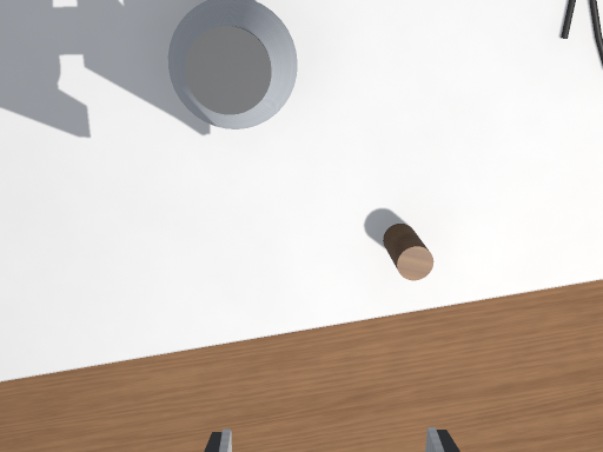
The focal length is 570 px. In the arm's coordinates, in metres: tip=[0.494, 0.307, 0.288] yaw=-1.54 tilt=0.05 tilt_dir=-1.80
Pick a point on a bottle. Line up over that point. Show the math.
Bottle: pixel (232, 62)
Going straight down, the gripper lands at: (292, 218)
Gap right in the picture ≈ -0.026 m
Gap up in the picture ≈ 0.096 m
Picture right, in the arm's axes = (cos(yaw), sin(yaw)) = (cos(-1.54), sin(-1.54)) = (0.031, -1.000)
Picture up, in the arm's axes = (-sin(yaw), cos(yaw)) = (1.000, 0.031)
Move = gap right × picture right + gap up × picture up = -0.026 × (0.031, -1.000) + 0.096 × (1.000, 0.031) = (0.095, 0.029) m
Target = tip + move = (0.494, 0.307) + (0.095, 0.029) = (0.589, 0.336) m
Distance to move = √(0.095² + 0.029²) = 0.099 m
Lined up before the move (within 0.02 m)? 0.099 ≥ 0.02, so no
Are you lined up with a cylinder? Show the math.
Cylinder: pixel (408, 252)
Going straight down, the gripper lands at: (292, 218)
Gap right in the picture ≈ 0.061 m
Gap up in the picture ≈ -0.008 m
Picture right, in the arm's axes = (cos(yaw), sin(yaw)) = (cos(-1.54), sin(-1.54)) = (0.031, -1.000)
Picture up, in the arm's axes = (-sin(yaw), cos(yaw)) = (1.000, 0.031)
Move = gap right × picture right + gap up × picture up = 0.061 × (0.031, -1.000) + (-0.008) × (1.000, 0.031) = (-0.006, -0.061) m
Target = tip + move = (0.494, 0.307) + (-0.006, -0.061) = (0.488, 0.246) m
Distance to move = √((-0.006)² + (-0.061)²) = 0.061 m
Lined up (within 0.02 m)? 0.061 ≥ 0.02, so no
